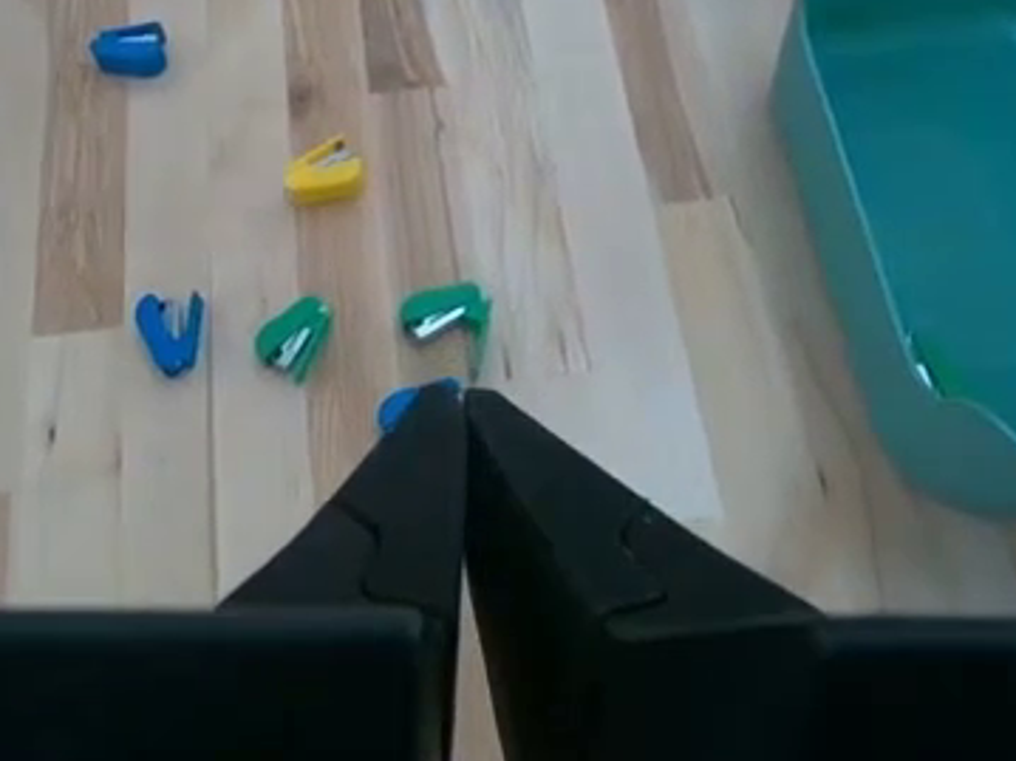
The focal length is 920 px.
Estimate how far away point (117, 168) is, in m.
0.482
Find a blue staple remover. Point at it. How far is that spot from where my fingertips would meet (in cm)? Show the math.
Where the fingertips would meet: pixel (465, 423), depth ≈ 10.9 cm
Blue staple remover: pixel (131, 46), depth ≈ 49.1 cm
Ahead = object depth - fingertip depth = 49.1 - 10.9 = 38.2 cm
Right of the fingertips ≈ -14.2 cm
Down from the fingertips ≈ -13.7 cm
Distance = √(ahead² + right² + down²) = √(38.2² + (-14.2)² + (-13.7)²) = 43.0 cm
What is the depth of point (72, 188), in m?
0.480
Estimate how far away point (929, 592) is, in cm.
37.2
